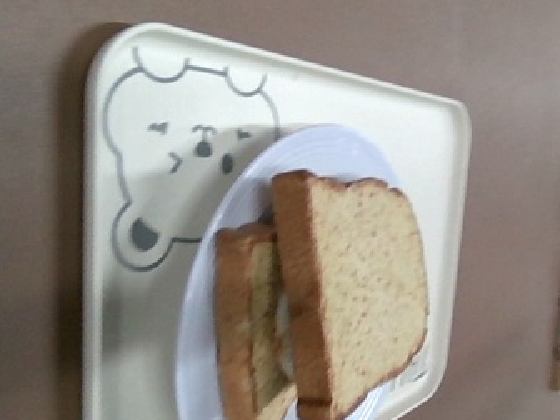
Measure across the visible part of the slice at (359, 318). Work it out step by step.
Real size ≈ 10.6 cm
Edge pixels: (343, 184), (368, 394)
Apparent size = √((368 - 343)² + (394 - 184)²) = 211 px
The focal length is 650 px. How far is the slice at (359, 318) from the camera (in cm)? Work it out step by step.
Depth = focal length · real size / apparent size = 650 · 10.6 / 211 = 32.7 cm
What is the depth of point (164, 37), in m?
0.29
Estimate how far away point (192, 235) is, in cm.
32.9
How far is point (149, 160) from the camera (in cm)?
29.8
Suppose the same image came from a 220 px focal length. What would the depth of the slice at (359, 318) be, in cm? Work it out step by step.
Depth = focal length · real size / apparent size = 220 · 10.6 / 211 = 11.1 cm
